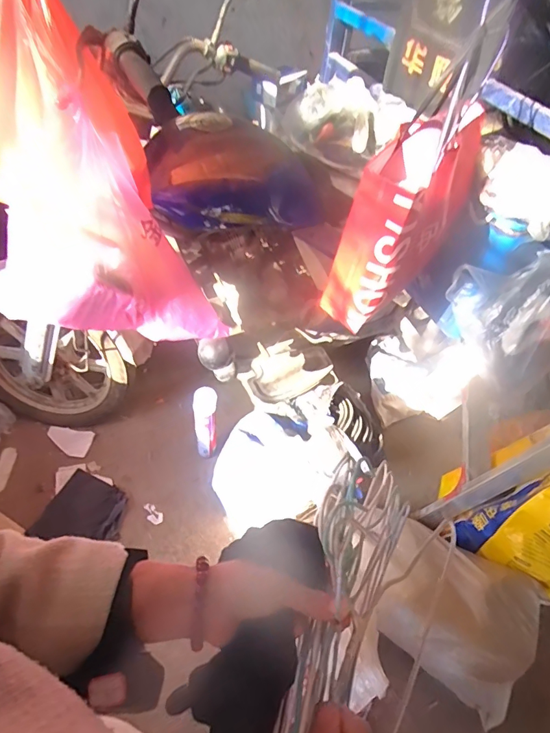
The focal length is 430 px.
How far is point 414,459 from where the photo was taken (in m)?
1.632

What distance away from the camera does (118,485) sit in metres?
1.536

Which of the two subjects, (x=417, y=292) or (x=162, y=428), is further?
(x=162, y=428)

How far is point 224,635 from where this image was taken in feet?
1.099

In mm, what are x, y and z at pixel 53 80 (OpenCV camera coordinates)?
(-301, -388, 589)

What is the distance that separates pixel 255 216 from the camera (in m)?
1.221

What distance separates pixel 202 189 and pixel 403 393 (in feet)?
3.628

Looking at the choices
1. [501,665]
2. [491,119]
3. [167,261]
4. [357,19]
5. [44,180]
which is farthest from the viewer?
[491,119]

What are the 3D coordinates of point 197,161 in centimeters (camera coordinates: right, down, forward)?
(-17.8, -46.9, 99.5)

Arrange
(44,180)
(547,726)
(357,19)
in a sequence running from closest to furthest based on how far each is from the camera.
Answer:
(44,180) < (547,726) < (357,19)

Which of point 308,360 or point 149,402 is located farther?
point 149,402

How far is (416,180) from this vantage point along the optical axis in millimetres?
819

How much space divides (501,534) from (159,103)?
4.202 feet

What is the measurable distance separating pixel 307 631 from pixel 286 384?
3.678 ft

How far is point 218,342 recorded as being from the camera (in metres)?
0.971

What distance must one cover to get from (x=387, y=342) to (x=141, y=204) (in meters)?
1.398

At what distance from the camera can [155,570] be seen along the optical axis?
1.130 ft

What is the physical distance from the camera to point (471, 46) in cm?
70.7

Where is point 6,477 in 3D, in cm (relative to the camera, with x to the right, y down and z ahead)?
(-89.8, 37.2, 145.4)

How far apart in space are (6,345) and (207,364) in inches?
32.12

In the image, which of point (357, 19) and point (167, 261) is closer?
point (167, 261)

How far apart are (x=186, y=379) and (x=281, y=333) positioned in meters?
0.435

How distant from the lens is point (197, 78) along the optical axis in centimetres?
107.8
